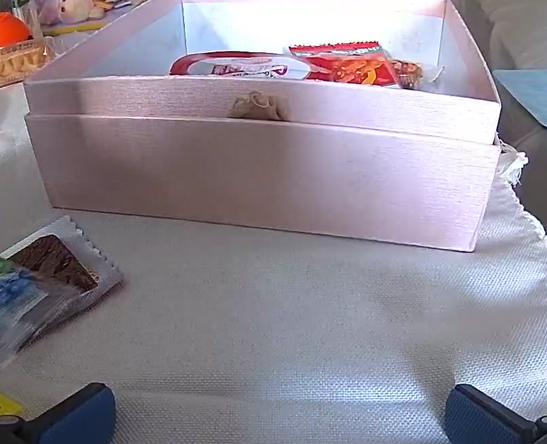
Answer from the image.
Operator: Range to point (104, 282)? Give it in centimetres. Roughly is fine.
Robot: 19 centimetres
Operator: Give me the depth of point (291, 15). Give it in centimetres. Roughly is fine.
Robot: 34 centimetres
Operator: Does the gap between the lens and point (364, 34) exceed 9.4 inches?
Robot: yep
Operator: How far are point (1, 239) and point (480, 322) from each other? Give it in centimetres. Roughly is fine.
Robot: 21 centimetres
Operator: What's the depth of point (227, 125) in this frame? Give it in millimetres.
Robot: 190 millimetres
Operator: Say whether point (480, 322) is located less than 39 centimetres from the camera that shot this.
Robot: yep
